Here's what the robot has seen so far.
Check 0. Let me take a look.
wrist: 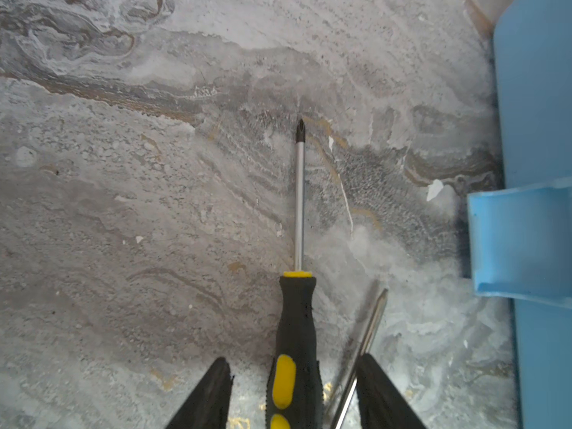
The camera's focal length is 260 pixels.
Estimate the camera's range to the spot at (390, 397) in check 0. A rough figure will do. 69 mm
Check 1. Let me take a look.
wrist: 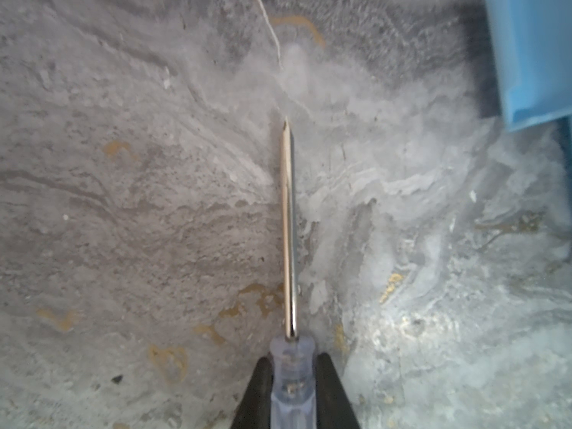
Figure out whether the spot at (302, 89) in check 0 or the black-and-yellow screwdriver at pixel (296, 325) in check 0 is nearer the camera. the black-and-yellow screwdriver at pixel (296, 325) in check 0
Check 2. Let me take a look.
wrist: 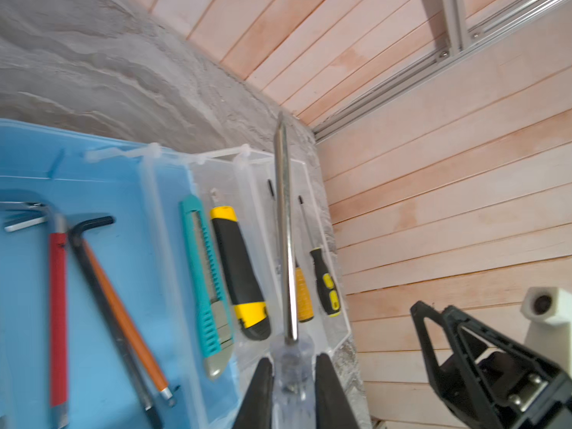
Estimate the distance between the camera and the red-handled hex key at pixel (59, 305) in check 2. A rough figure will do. 215 mm
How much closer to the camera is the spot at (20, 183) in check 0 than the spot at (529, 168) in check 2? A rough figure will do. 365 mm
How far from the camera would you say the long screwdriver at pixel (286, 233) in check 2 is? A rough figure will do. 90 mm
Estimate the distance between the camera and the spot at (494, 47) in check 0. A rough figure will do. 146 mm
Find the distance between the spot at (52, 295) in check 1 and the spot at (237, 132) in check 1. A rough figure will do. 87 mm
